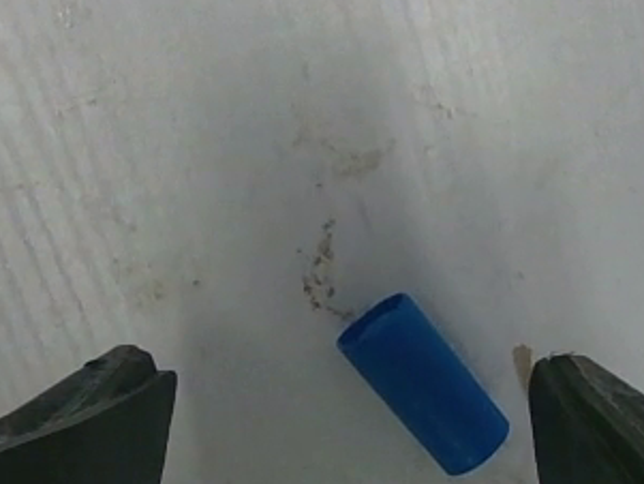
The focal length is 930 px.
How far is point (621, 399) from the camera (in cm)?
11.9
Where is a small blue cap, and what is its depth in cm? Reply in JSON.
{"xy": [394, 348], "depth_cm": 16.1}
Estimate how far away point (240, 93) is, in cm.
16.1
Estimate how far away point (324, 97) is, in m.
0.162
